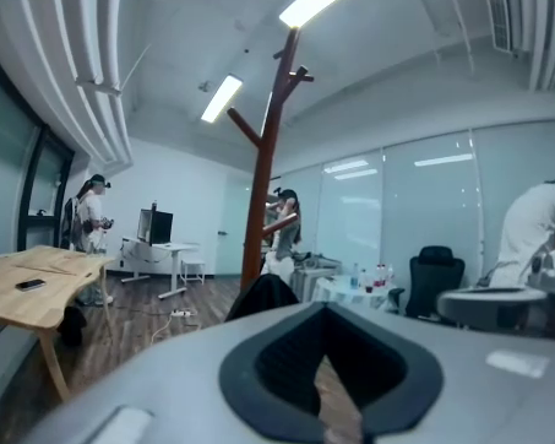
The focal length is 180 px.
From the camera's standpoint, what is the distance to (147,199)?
343.5 cm

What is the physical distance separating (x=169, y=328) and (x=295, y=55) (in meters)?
3.715

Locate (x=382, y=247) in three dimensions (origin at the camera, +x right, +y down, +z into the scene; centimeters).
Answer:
(127.5, 32.4, 201.2)

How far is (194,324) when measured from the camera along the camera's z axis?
209.3 centimetres

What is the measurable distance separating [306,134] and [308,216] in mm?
1724

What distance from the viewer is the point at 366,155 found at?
2.357m

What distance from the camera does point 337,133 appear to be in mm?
2848

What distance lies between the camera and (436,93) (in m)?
1.516

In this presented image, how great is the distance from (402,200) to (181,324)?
3050 millimetres

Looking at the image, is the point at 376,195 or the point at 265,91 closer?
the point at 376,195

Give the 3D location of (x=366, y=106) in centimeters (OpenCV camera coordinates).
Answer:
(135.9, -188.3, 241.2)

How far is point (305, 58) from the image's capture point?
2007mm

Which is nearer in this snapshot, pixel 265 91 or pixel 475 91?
pixel 475 91

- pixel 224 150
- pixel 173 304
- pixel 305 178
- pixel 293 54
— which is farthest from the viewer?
pixel 224 150

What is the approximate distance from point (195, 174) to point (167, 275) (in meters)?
2.158

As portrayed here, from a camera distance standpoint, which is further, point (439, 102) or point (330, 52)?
point (330, 52)

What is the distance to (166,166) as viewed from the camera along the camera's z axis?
361.4 cm

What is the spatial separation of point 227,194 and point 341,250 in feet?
9.758

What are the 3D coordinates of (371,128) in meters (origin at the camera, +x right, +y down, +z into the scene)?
(1.359, -1.422, 2.320)

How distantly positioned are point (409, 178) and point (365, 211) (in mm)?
723

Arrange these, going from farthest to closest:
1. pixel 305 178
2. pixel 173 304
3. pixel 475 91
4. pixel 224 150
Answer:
pixel 224 150, pixel 305 178, pixel 173 304, pixel 475 91

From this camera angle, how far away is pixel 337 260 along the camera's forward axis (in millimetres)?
2545

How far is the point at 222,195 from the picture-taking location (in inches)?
169.32
